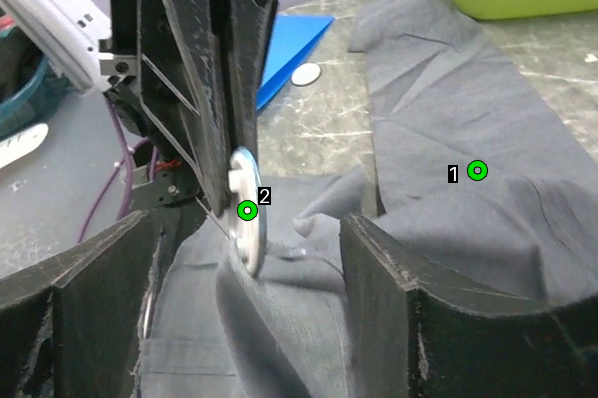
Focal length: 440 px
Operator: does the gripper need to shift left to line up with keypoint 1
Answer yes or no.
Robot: No.
